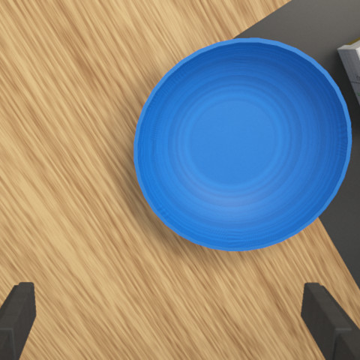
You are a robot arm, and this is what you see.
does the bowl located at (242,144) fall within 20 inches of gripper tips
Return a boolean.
True
